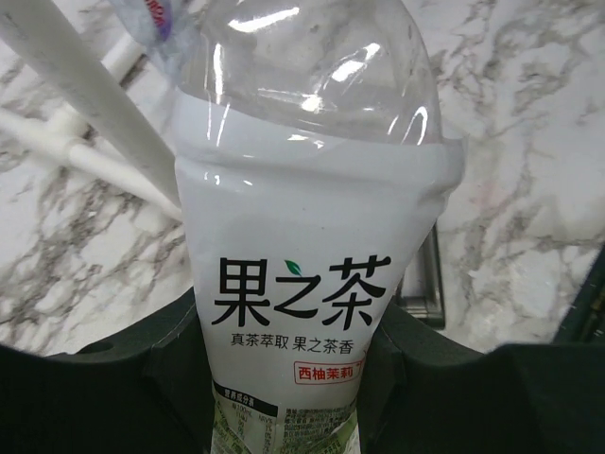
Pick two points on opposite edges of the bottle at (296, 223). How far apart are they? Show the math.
Real size ≈ 5.9 cm
Opposite edges: (186, 239), (446, 203)
Apparent size = √((446 − 186)² + (239 − 203)²) = 262 px
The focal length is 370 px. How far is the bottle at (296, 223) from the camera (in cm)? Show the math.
Distance = focal length × real size / apparent size = 370 × 5.9 / 262 = 8.3 cm
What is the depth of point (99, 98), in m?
0.181
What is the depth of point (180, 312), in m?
0.099
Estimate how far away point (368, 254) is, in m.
0.079
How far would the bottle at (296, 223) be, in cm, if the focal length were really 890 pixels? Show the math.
Distance = focal length × real size / apparent size = 890 × 5.9 / 262 = 20.0 cm
